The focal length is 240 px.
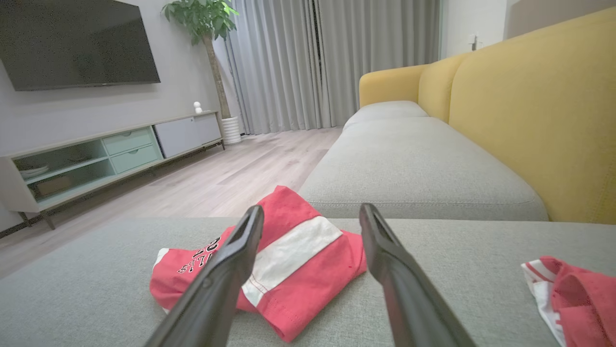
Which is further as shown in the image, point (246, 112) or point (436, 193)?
point (246, 112)

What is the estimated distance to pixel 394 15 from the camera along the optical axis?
2861mm

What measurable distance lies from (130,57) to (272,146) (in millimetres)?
1585

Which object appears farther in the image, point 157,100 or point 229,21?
point 229,21

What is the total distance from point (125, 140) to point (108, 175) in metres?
0.312

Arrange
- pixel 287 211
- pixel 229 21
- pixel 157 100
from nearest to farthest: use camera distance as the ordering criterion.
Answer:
pixel 287 211, pixel 157 100, pixel 229 21

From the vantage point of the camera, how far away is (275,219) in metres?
0.252

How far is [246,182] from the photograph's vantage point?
178.3cm

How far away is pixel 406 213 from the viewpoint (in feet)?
1.658

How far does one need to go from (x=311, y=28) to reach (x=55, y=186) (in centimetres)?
324.5

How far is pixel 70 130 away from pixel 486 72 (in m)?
2.678

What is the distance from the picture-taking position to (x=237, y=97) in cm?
381.9

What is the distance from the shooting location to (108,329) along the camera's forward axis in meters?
0.241

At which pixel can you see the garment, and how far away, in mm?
[298,260], 237 mm

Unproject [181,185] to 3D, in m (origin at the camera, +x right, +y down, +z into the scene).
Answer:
(-1.033, -0.066, 1.928)

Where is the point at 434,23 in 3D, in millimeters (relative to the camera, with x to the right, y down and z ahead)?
(1536, -2054, 2793)

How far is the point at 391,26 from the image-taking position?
2922mm

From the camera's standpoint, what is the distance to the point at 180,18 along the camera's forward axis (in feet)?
8.766
